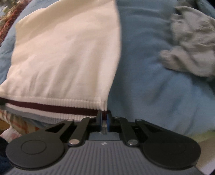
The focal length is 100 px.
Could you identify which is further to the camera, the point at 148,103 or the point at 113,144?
the point at 148,103

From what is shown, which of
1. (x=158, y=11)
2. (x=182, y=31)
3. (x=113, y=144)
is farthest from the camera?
(x=158, y=11)

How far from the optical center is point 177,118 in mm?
194

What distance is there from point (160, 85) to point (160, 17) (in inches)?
9.54

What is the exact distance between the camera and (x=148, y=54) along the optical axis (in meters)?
0.223

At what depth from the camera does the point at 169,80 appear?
20.6 centimetres

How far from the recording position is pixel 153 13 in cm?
25.0

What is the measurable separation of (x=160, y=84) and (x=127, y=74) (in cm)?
8.1

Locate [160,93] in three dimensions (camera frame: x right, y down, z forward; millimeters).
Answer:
(127, 9, 208)

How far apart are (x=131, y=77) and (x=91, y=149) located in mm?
195

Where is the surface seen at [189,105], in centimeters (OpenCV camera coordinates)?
(21.6, 4.1, 19.0)

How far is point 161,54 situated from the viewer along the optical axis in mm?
210

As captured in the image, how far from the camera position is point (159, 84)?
0.208 metres

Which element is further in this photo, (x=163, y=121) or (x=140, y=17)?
(x=140, y=17)

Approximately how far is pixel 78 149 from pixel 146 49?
25.3cm

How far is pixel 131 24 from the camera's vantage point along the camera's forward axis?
24.6cm

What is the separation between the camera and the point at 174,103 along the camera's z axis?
0.200m

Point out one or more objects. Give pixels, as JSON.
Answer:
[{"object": "crumpled grey garment", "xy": [190, 41]}]
